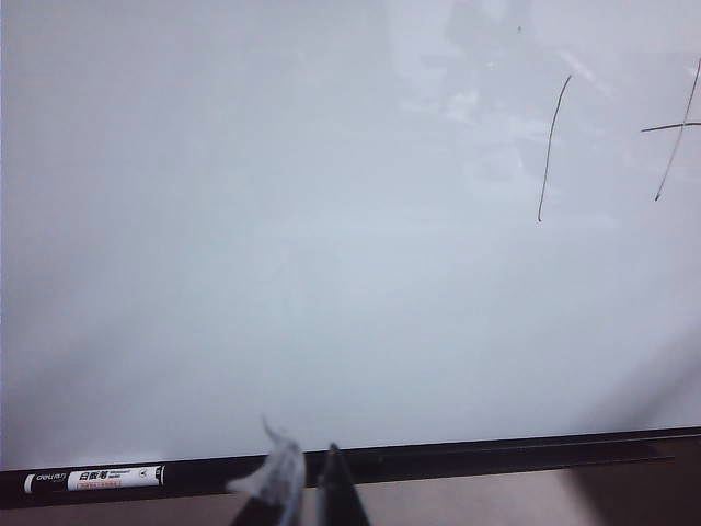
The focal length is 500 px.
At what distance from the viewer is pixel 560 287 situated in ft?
1.40

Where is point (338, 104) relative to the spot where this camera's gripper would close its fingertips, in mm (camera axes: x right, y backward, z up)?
(-5, -245, 147)

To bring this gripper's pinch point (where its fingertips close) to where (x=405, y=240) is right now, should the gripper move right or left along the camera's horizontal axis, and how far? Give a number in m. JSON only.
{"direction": "right", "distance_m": 0.045}

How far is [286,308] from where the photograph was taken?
393mm

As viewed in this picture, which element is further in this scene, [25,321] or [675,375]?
[675,375]

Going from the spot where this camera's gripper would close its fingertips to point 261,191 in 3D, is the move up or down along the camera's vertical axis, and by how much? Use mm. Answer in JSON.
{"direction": "up", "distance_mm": 90}

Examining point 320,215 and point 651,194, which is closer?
point 320,215

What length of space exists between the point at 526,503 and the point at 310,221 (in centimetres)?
31.0

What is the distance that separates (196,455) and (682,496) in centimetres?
44.3

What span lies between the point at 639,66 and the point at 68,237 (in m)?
0.43

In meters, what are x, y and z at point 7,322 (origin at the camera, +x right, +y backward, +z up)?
(-0.259, -0.367, -0.043)

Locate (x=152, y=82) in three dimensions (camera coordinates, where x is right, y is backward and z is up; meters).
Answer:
(-0.132, -0.319, 0.116)

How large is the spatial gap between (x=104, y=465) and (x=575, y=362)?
0.42 meters

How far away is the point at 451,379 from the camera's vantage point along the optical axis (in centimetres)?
44.7

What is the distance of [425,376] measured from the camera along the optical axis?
0.44 meters

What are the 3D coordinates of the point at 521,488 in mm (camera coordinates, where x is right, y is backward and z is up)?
(145, -448, -201)

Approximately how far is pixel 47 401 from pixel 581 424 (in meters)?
0.47

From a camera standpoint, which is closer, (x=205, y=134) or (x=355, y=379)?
(x=205, y=134)

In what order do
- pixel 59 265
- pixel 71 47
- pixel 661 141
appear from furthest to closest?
pixel 661 141 → pixel 59 265 → pixel 71 47

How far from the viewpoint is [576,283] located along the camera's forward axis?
16.79 inches

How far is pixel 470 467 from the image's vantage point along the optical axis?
458mm

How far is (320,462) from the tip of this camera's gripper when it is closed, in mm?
383

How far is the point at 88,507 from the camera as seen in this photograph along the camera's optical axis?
0.40 meters

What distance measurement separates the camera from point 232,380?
1.352 ft

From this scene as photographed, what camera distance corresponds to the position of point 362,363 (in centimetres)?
42.4

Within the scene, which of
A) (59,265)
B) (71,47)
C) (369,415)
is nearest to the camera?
(71,47)

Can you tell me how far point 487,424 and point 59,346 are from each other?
1.220ft
